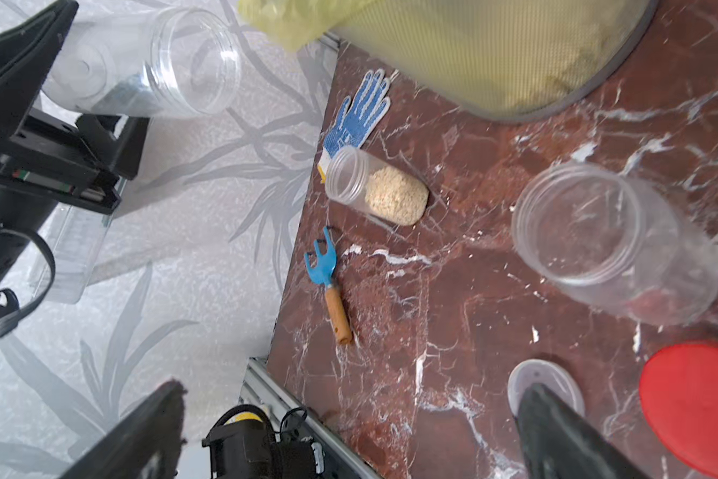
Would moving the wider jar at 612,241 a bit to the left, as the camera sees it, bring it sideways closer to the slim jar at 365,184?
A. yes
B. no
=> A
To check whether a tray fits between them, you run a ruler from the slim jar at 365,184 toward the wider jar at 612,241. Which way in the picture does it point, right or left?
A. right
B. left
=> A
If the camera's far clipping plane were pulled steadily inward, which of the wider jar at 612,241 or the slim jar at 365,184 would get clipped first?
A. the slim jar
B. the wider jar
=> A
If the camera moved only as far as the slim jar at 365,184 is away, would it still fall short of the wider jar at 612,241?
A. yes
B. no
=> B
